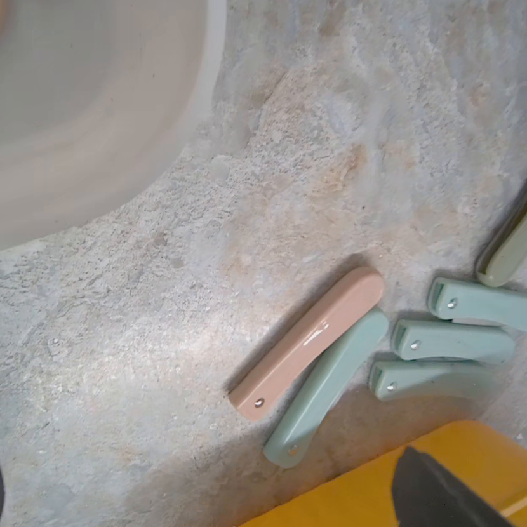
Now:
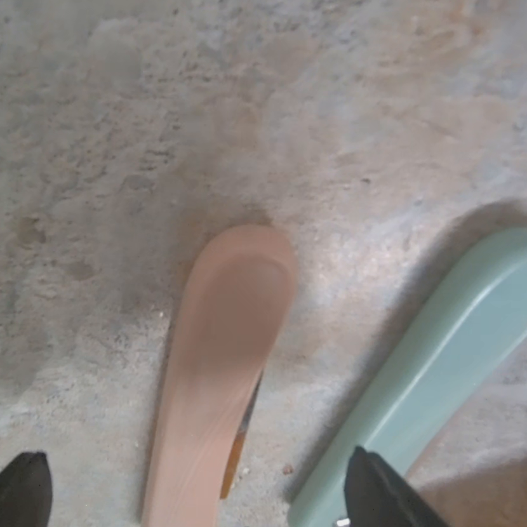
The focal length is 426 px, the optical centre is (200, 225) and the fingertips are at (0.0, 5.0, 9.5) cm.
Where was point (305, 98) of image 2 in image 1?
[285, 199]
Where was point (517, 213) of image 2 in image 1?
[361, 259]
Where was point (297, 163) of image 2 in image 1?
[278, 225]
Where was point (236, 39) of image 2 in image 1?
[265, 172]
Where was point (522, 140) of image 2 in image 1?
[357, 229]
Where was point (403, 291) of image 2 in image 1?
[310, 291]
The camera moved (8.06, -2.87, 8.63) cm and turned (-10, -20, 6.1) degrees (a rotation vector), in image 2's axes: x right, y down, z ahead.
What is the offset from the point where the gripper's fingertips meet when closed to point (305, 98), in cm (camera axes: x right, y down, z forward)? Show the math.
In image 1: (285, 199)
Lens distortion: small
Corrected for the turn = (285, 199) rotated by (10, 20, -6.1) degrees = (456, 93)
Parallax in x = 456 − 305 = 151 px
Pixels from centre = 456 − 200 = 256 px
Depth = (focal length × move right − pixels from centre × move ahead) / parallax = (426 × 8.06 − 256 × 8.63) / 151 = (3433.56 − 2209.28) / 151 = 1224.28 / 151 = 8.1 cm
Right of the camera = (x − centre x) × depth / focal length = (305 − 200) × 8.1 / 426 = 2.0 cm
Down from the camera = (y − centre y) × depth / focal length = (98 − 225) × 8.1 / 426 = -2.4 cm
Offset = (right, down, depth) − fingertips = (2.0, -2.4, 8.1) − (0.0, 5.0, 9.5) = (2.0, -7.4, -1.4) cm
Would the fingertips close on that exact spot? no
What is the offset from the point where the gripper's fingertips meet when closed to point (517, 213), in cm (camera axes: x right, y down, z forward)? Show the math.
In image 1: (361, 259)
Lens distortion: small, but non-square pixels can throw off triangulation
Depth ≈ 9.1 cm
Right of the camera = (x − centre x) × depth / focal length = (517 − 200) × 9.1 / 426 = 6.8 cm
Down from the camera = (y − centre y) × depth / focal length = (213 − 225) × 9.1 / 426 = -0.3 cm
Offset = (right, down, depth) − fingertips = (6.8, -0.3, 9.1) − (0.0, 5.0, 9.5) = (6.8, -5.3, -0.4) cm
Would the fingertips close on that exact spot? no
